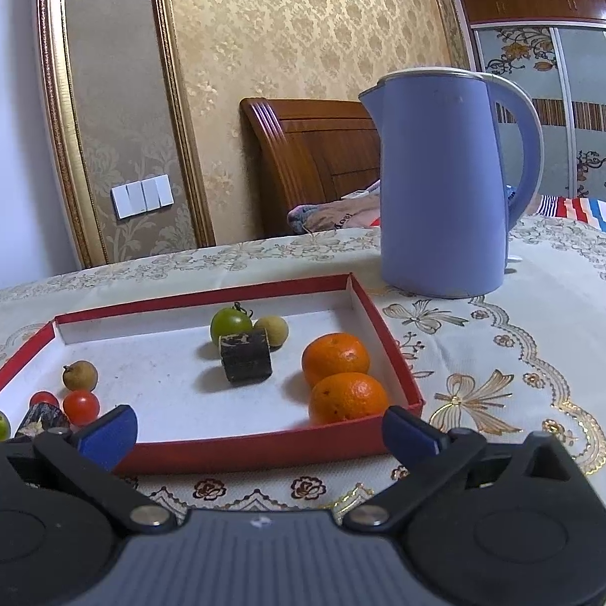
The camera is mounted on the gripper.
Which sits in front relative to the camera, the orange fruit @ (343, 396) or the tray?
Options: the orange fruit | the tray
=> the orange fruit
Guess how far the green tomato @ (232, 319) is from the lens.
Options: 30 cm | 60 cm
=> 30 cm
How long is the orange fruit @ (343, 396) from one end to the other?
Options: 2 cm | 3 cm | 6 cm | 4 cm
=> 4 cm
camera to the tall lilac kettle distance pls
Options: 110 cm | 32 cm | 17 cm | 59 cm
=> 32 cm
